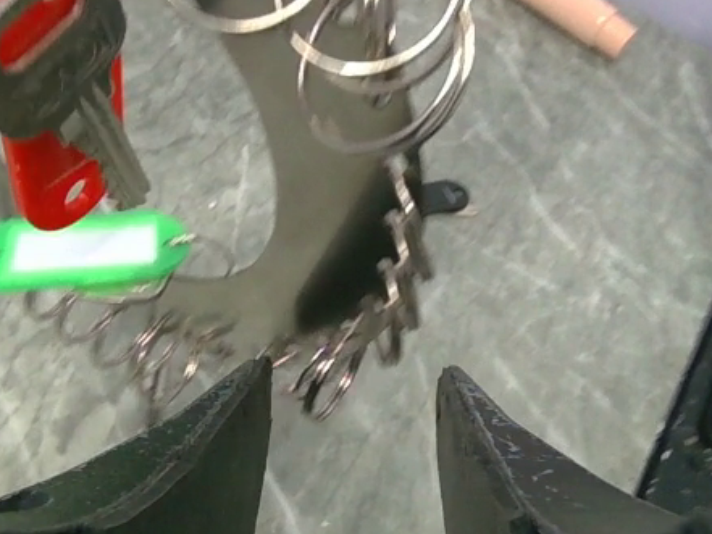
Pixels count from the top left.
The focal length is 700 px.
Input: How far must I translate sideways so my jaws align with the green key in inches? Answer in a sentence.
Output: To line the gripper up with the green key, it needs to move 2.8 inches left.
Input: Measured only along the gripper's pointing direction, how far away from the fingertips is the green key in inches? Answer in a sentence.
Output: The gripper's remaining advance to be level with the green key is 0.6 inches.
